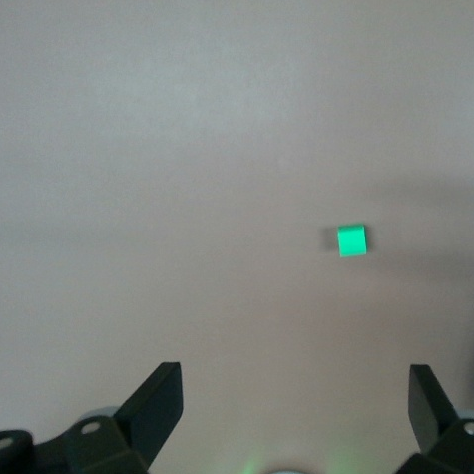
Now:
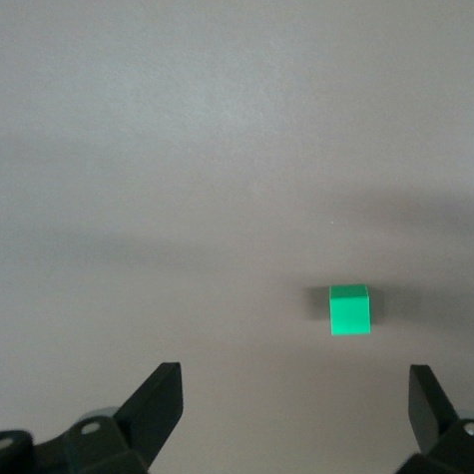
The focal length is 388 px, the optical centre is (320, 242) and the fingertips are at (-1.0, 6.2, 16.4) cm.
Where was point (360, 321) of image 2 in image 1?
[359, 248]
